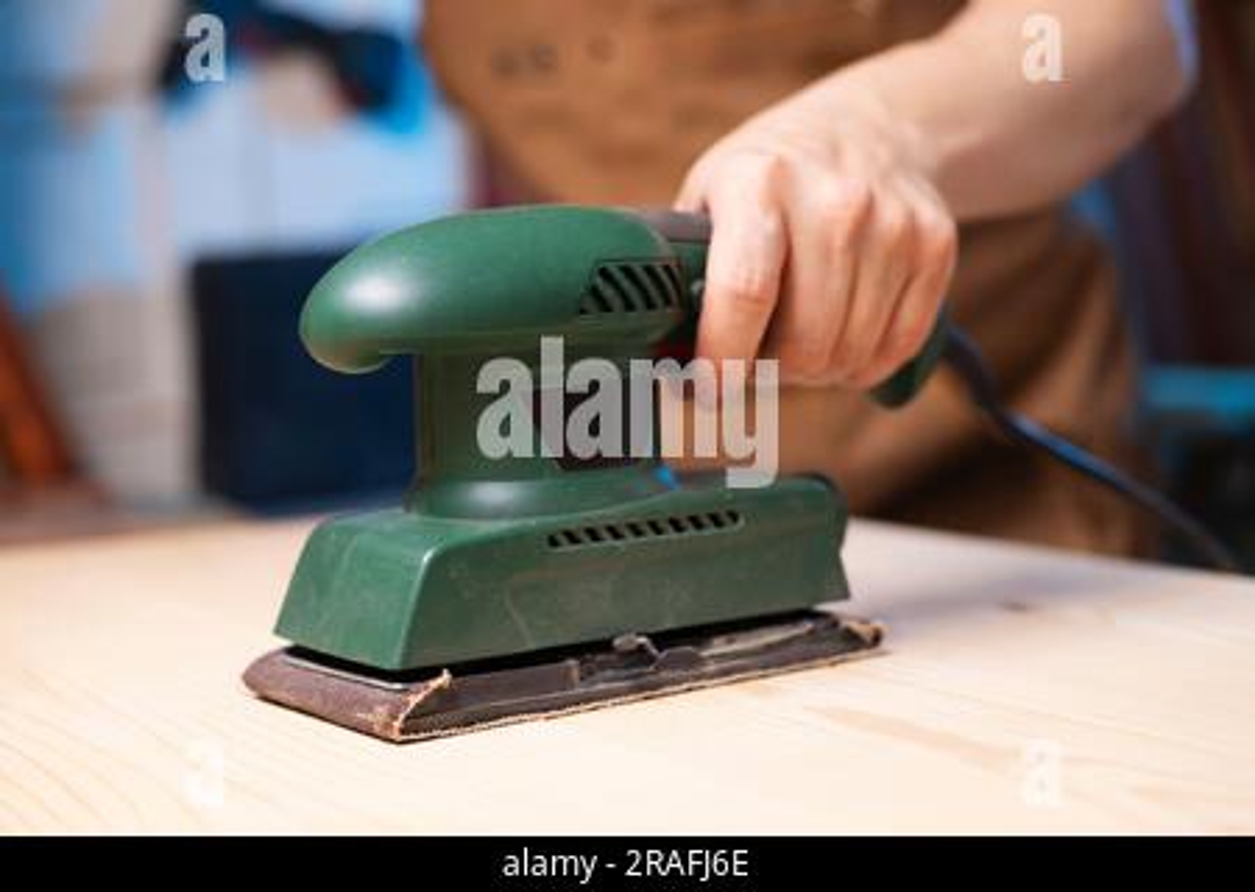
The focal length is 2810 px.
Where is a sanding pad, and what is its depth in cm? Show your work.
Position in the image: (556, 678)
Edges: (260, 695), (879, 639)
Size in the image = sqrt((879 - 260)^2 + (695 - 639)^2) = 622 px
True size ≈ 18.2 cm
Distance = focal length * true size / size in the image = 2810 * 18.2 / 622 = 82.2 cm
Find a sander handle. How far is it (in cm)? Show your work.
Position in the image: (695, 271)
Edges: (637, 213), (927, 377)
Size in the image = sqrt((927 - 637)^2 + (377 - 213)^2) = 333 px
True size ≈ 10.2 cm
Distance = focal length * true size / size in the image = 2810 * 10.2 / 333 = 86.1 cm
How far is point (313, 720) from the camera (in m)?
0.812
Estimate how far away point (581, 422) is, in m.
0.843
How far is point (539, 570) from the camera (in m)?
0.818
